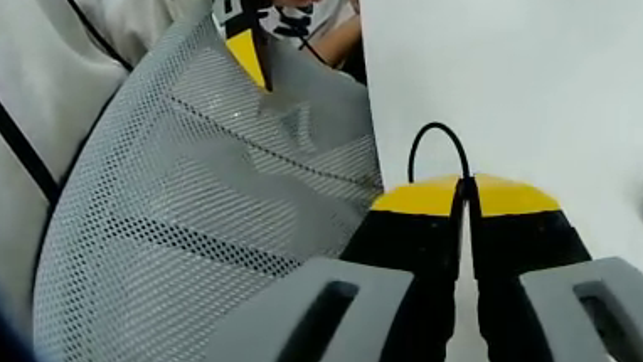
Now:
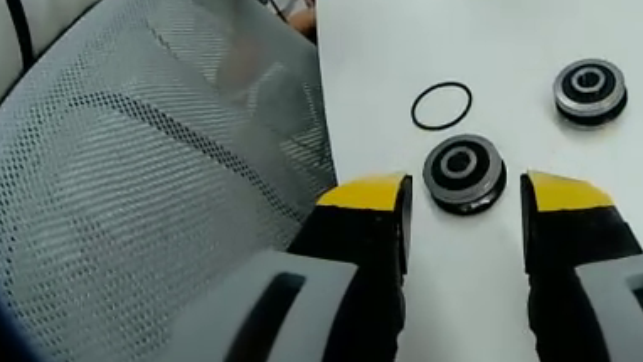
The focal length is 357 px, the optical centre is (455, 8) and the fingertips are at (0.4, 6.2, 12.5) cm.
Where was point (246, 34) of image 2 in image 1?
[284, 92]
